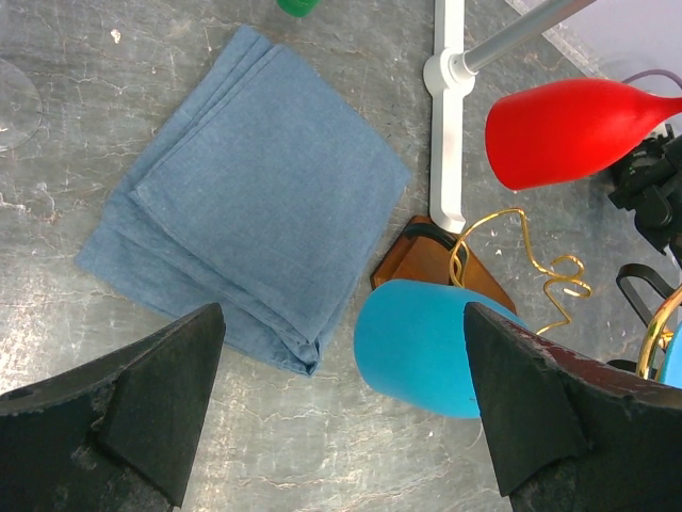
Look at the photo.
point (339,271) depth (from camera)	37 cm
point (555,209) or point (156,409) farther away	Point (555,209)
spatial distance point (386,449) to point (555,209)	40 cm
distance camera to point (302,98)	37 cm
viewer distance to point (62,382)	8 cm
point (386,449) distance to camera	41 cm
